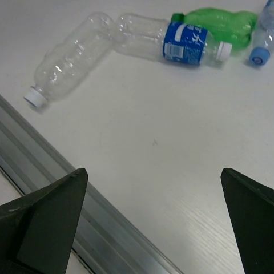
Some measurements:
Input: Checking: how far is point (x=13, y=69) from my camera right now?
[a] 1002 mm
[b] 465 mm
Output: [b]
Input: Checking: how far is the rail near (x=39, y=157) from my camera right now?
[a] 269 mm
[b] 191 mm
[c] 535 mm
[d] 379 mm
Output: [d]
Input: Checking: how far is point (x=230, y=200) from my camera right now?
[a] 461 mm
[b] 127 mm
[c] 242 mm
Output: [b]
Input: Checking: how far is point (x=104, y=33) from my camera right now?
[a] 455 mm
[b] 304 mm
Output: [a]
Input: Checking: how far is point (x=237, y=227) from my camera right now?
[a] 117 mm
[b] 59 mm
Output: [a]
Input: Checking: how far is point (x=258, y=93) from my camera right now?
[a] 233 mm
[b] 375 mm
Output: [b]
